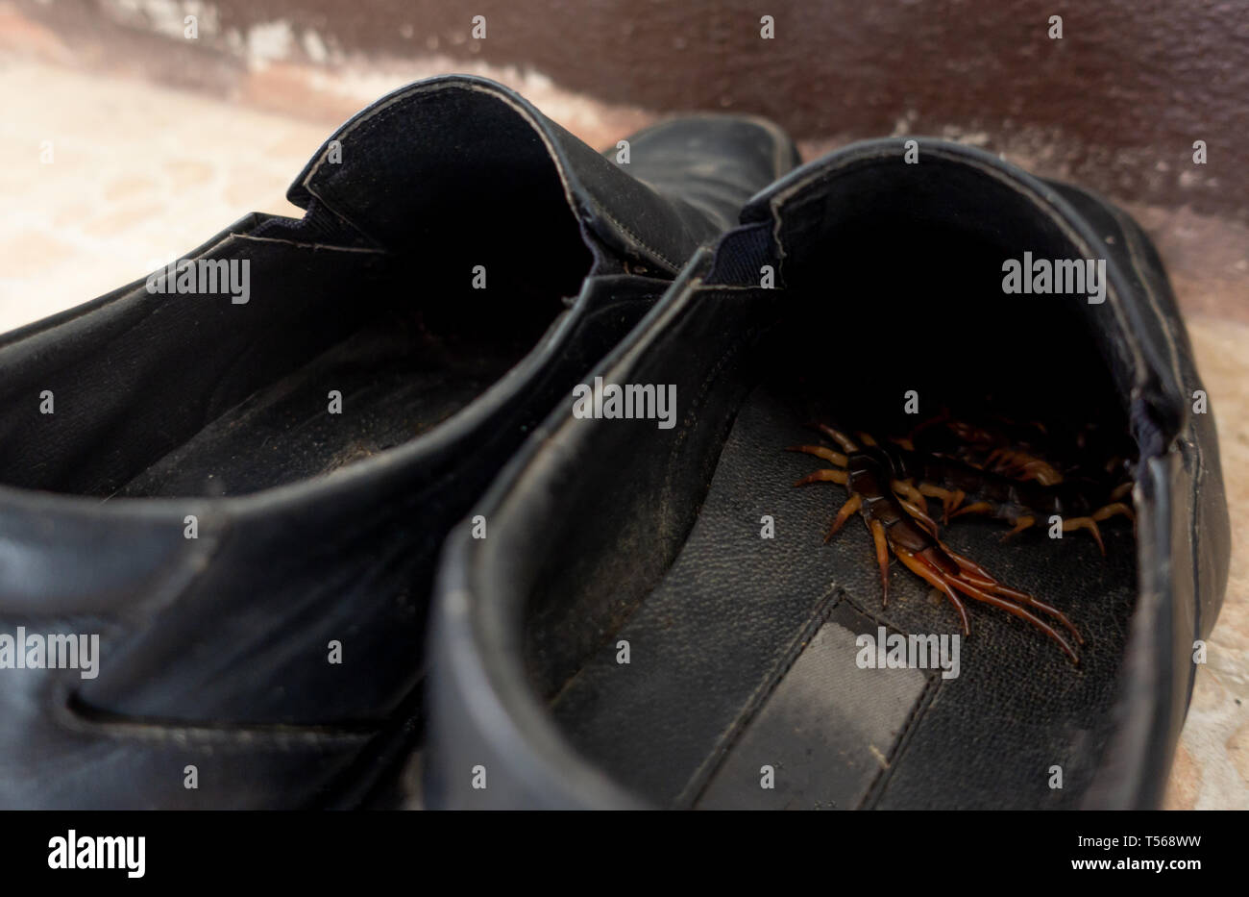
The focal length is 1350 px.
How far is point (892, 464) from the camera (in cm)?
19.8
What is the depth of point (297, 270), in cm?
19.6
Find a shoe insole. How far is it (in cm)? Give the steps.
Pixel: (802, 658)
Endpoints: (602, 647), (1116, 667)
Size in pixels = √((1116 - 602)² + (667 - 647)²) = 514 px
Real size ≈ 6.7 cm
Depth = focal length · real size / size in pixels = 1350 · 6.7 / 514 = 17.6 cm
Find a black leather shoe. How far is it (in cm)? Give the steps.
Pixel: (794, 627)
Endpoints: (425, 759), (1187, 346)
Size in pixels = √((1187 - 425)² + (759 - 346)²) = 867 px
Real size ≈ 11.2 cm
Depth = focal length · real size / size in pixels = 1350 · 11.2 / 867 = 17.4 cm
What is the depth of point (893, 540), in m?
0.192
